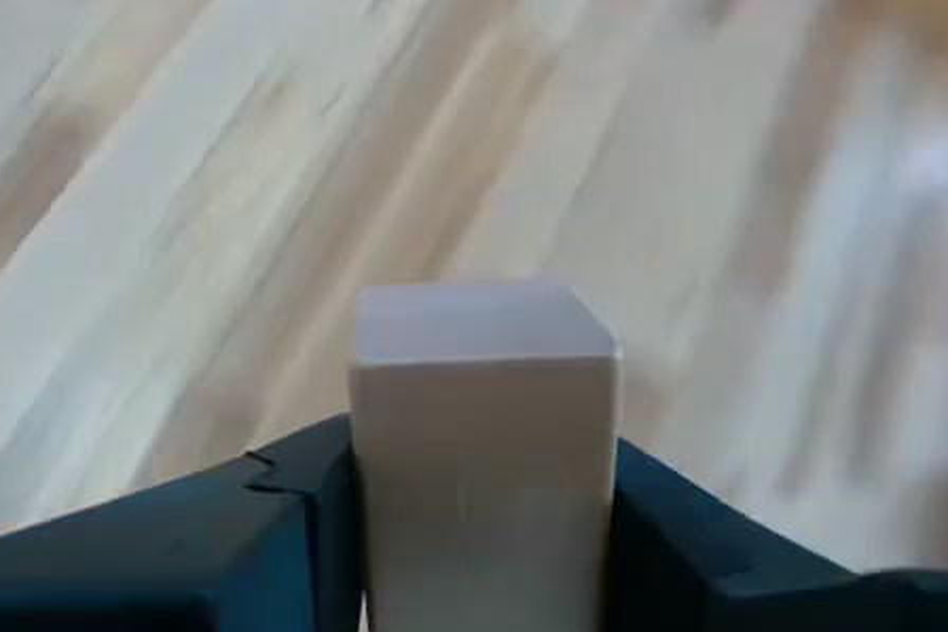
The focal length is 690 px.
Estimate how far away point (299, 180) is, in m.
0.342
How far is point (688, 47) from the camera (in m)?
0.421
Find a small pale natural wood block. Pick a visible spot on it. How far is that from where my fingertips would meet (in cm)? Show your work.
Where the fingertips would meet: at (459, 454), depth ~ 11.0 cm
Small pale natural wood block: at (485, 358), depth ~ 7.7 cm
Forward = object depth - fingertip depth = 7.7 - 11.0 = -3.3 cm
Right of the fingertips ~ 0.0 cm
Down from the fingertips ~ -1.6 cm
Distance = sqrt(forward**2 + right**2 + down**2) = sqrt((-3.3)**2 + 0.0**2 + (-1.6)**2) = 3.7 cm
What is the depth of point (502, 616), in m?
0.087
